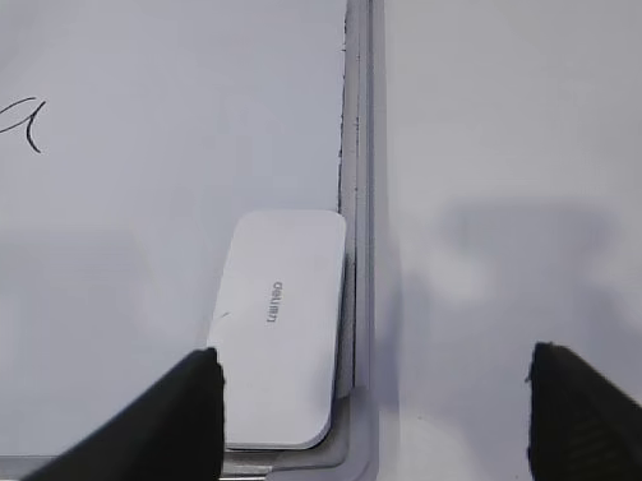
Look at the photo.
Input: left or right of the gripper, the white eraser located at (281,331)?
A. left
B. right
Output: A. left
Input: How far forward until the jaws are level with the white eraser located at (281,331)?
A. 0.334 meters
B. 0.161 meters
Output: B. 0.161 meters
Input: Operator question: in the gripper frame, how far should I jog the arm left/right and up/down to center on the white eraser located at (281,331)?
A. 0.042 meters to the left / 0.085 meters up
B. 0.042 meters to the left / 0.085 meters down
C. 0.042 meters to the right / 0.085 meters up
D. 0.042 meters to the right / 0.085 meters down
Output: B. 0.042 meters to the left / 0.085 meters down
